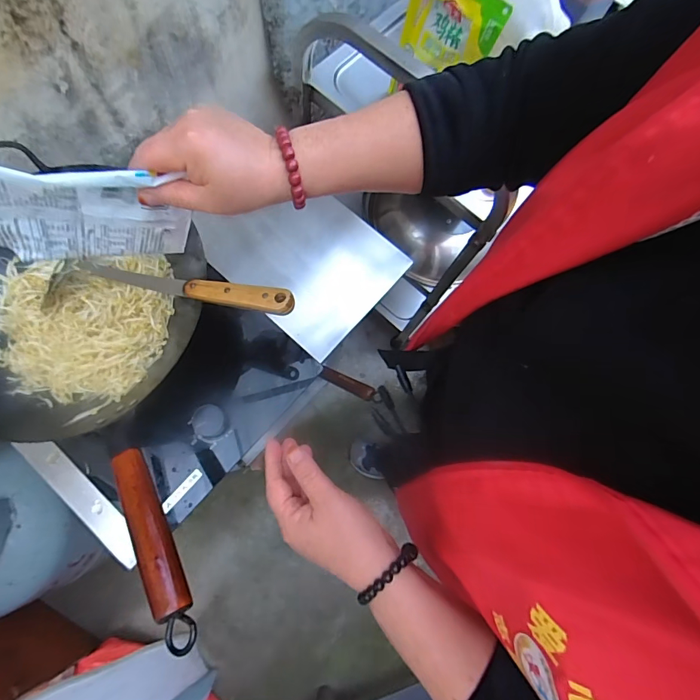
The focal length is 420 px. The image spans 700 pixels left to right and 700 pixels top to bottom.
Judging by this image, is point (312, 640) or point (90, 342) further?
point (312, 640)

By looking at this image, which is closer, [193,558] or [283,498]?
[283,498]

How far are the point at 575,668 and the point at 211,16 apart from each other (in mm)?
851

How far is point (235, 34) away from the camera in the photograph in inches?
26.90

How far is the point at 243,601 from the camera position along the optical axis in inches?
45.93

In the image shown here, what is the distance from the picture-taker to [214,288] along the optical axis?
0.440m

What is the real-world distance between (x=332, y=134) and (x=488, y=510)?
28.8 cm

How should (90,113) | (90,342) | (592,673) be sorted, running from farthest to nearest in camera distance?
(90,113)
(90,342)
(592,673)

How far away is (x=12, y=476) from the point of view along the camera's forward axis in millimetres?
723

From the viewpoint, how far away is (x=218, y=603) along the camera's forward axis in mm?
1146

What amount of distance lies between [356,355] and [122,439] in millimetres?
966

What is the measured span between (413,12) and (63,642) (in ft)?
4.741

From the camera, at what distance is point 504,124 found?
342 millimetres

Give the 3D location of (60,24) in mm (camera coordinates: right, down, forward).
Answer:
(-359, -402, 489)

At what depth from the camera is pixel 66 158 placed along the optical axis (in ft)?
1.966

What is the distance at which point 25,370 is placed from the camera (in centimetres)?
49.4

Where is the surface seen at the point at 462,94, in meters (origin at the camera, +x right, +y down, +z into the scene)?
(0.085, -0.198, 0.328)

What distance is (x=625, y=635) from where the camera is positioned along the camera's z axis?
0.573ft

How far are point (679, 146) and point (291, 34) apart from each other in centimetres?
76.4

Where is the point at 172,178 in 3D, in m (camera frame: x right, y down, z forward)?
(-0.137, -0.131, 0.311)

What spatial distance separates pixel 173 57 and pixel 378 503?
1.157m

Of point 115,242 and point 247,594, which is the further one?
point 247,594

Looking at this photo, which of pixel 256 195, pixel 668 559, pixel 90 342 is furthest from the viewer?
pixel 90 342
